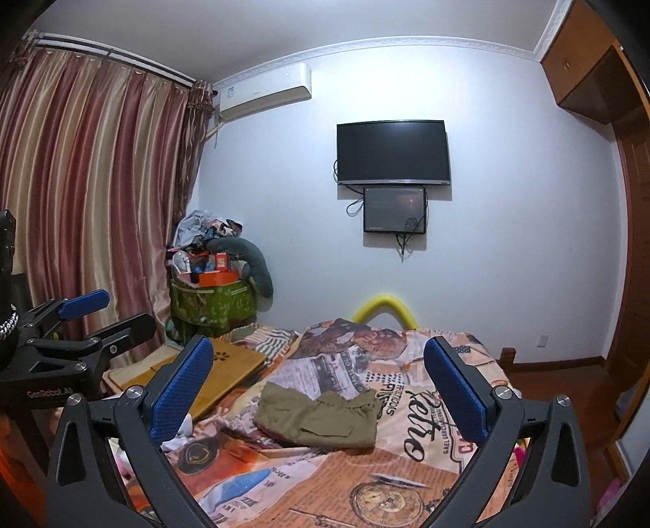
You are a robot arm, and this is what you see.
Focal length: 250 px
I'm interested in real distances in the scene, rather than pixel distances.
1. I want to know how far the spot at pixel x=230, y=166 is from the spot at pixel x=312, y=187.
83 cm
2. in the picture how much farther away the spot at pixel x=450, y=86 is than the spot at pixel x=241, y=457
81 cm
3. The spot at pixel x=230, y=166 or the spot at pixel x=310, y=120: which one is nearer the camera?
the spot at pixel x=310, y=120
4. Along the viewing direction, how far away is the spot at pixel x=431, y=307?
154 cm
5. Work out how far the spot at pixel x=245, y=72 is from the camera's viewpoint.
176 cm
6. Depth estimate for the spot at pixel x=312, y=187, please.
173 cm
